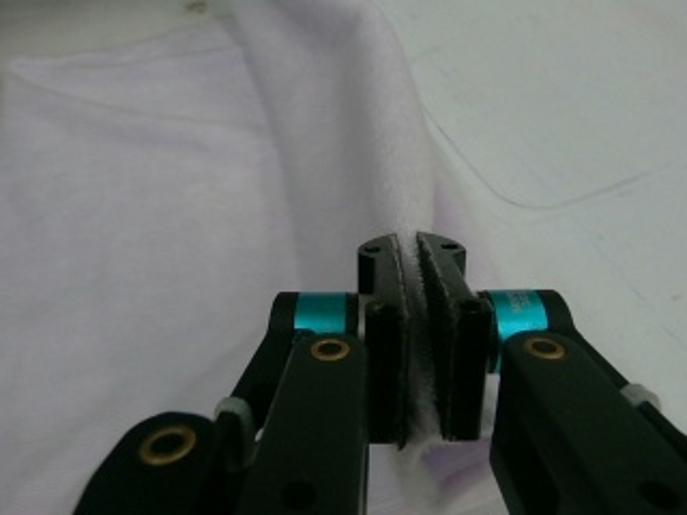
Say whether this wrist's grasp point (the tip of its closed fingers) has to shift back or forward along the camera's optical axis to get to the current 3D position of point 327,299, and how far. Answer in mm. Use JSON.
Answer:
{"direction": "back", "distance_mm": 25}

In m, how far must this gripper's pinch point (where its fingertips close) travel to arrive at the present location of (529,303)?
0.037

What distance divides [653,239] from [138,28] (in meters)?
0.382

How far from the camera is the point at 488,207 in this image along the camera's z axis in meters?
0.224

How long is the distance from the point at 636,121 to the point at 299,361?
10.28 inches

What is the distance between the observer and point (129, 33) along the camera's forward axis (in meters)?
0.366

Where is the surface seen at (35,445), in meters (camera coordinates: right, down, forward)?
(-0.121, 0.074, 0.187)

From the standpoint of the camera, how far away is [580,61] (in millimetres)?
283

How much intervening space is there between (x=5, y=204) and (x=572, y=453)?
314 millimetres

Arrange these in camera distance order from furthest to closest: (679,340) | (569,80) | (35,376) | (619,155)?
(569,80), (619,155), (35,376), (679,340)

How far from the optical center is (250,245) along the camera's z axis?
231 millimetres

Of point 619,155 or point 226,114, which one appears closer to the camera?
point 619,155

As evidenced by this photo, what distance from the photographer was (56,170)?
28.2 cm

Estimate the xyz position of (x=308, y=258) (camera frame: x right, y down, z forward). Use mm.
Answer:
(-16, 1, 218)

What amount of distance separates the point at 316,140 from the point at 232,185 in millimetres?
53

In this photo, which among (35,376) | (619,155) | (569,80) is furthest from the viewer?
(569,80)

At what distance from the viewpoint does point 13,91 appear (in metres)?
0.338

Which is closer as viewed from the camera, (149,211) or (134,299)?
(134,299)

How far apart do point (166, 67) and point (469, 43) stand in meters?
0.210

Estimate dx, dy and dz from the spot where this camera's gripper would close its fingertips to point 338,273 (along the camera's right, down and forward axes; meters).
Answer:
(-0.015, 0.001, 0.090)

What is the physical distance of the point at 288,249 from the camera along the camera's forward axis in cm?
22.6

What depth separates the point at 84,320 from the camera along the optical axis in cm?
21.8

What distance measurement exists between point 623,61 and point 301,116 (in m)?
0.201

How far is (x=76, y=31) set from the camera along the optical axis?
1.241 ft

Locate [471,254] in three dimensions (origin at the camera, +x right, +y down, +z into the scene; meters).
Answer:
(0.058, -0.001, 0.210)

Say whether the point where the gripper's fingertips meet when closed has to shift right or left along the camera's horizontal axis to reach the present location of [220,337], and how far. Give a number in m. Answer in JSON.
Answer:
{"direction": "left", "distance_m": 0.066}

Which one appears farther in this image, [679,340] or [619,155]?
[619,155]
